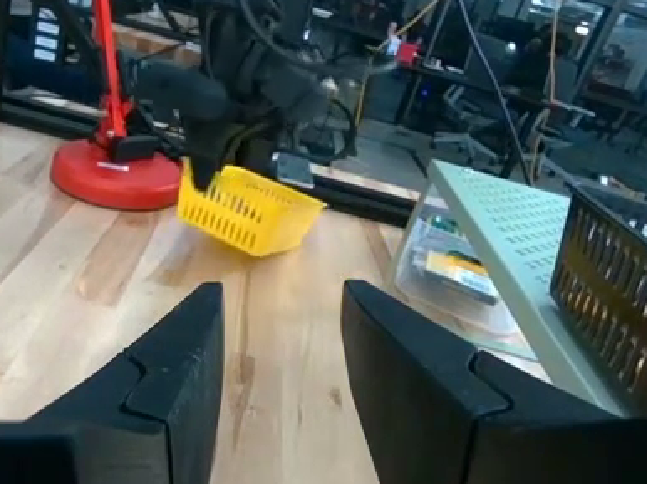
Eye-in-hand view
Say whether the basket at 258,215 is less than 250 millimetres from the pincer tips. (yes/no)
No.
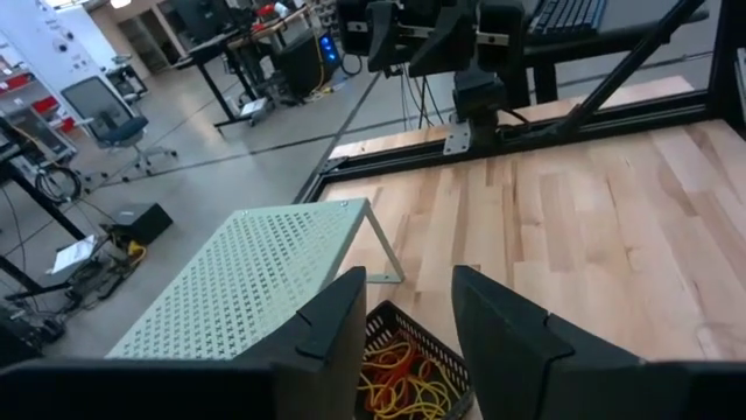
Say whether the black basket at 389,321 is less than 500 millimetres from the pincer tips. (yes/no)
Yes.
